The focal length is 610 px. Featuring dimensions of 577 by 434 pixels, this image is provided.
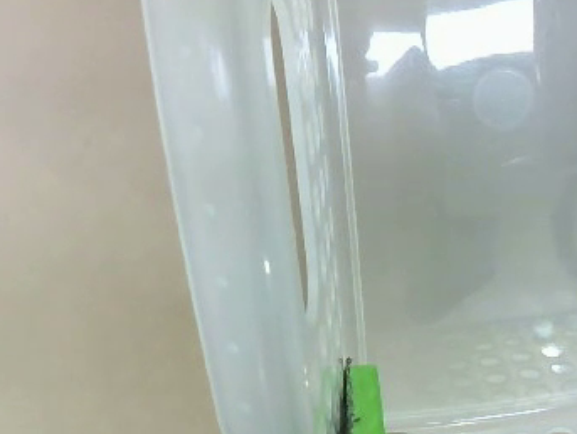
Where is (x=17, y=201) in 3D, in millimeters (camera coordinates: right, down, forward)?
(-93, -5, 196)

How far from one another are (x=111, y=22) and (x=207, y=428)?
146mm

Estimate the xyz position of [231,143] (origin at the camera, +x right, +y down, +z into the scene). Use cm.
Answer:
(-0.7, -0.9, 7.2)

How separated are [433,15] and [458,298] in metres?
0.097

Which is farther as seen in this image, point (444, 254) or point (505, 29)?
point (444, 254)

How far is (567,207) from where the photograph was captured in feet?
0.634

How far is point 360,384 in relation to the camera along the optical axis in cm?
13.1

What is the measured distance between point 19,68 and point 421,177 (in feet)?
0.442

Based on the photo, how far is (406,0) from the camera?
0.569 ft

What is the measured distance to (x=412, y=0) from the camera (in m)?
0.173

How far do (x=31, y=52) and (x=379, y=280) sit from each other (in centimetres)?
13.8

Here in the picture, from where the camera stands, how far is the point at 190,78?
68 mm

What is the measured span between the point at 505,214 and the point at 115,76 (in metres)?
0.133

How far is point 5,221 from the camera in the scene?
200 millimetres

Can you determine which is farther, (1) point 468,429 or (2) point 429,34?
(1) point 468,429

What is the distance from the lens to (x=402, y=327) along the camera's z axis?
21.4 cm

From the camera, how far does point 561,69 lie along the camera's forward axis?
0.581 ft

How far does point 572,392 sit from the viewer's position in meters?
0.218

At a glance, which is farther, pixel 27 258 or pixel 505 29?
pixel 27 258

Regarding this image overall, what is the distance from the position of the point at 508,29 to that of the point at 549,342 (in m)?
0.116

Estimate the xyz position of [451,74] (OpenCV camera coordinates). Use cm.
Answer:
(5.0, -4.4, 18.1)
